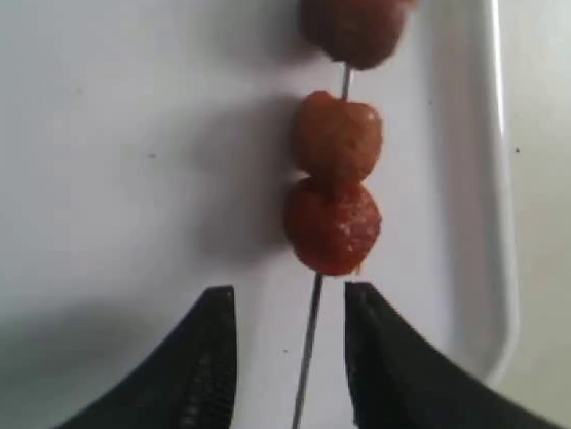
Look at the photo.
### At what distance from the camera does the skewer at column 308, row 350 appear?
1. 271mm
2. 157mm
2.

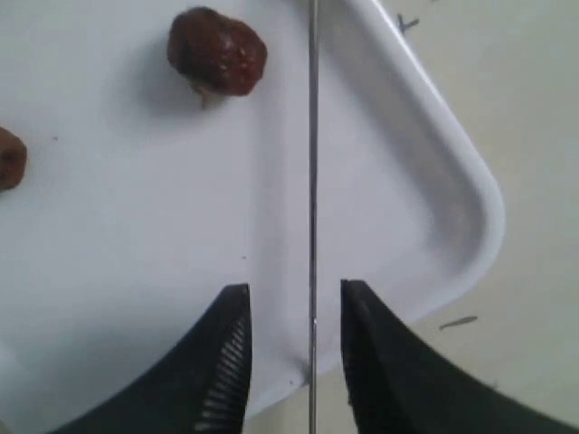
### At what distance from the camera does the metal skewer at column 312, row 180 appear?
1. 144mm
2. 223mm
1.

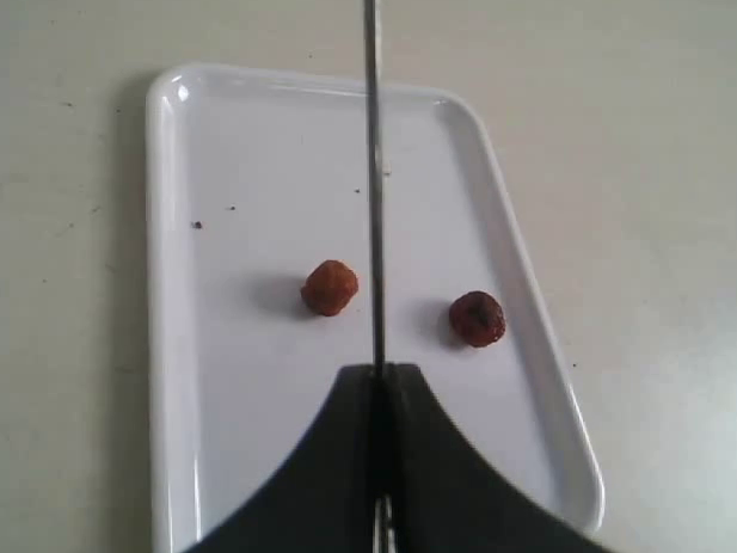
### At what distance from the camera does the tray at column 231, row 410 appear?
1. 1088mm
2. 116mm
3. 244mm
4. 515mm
3.

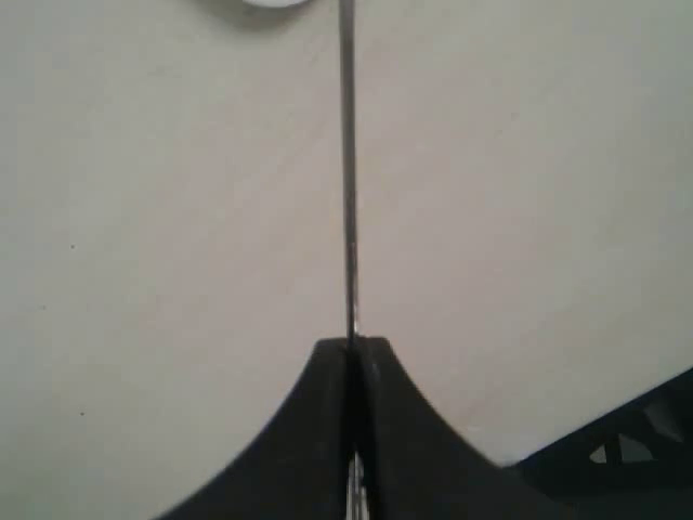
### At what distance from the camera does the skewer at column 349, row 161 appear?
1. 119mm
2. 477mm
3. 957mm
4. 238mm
4.

